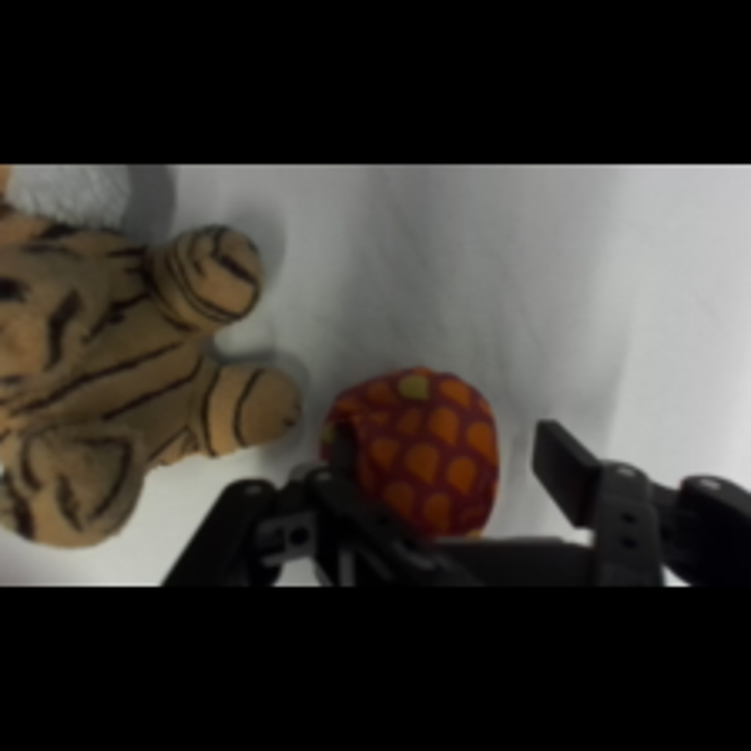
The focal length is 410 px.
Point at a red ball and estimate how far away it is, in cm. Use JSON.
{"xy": [417, 450], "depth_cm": 12.6}
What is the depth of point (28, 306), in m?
0.075
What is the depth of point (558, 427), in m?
0.142
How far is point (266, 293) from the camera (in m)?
0.153
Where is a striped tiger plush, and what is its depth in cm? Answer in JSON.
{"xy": [119, 387], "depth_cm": 11.6}
